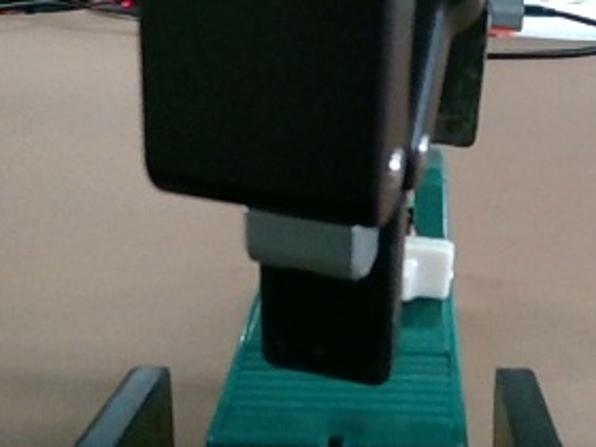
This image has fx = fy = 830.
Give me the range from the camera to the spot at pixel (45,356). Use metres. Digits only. 0.220
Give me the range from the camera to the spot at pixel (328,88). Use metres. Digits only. 0.092
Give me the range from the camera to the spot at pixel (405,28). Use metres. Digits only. 0.091
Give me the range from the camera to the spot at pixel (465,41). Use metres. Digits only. 0.161
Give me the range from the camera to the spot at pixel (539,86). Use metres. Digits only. 0.476
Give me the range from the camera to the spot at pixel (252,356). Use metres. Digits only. 0.160
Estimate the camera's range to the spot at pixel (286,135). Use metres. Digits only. 0.096
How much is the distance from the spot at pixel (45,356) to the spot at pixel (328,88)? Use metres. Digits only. 0.151
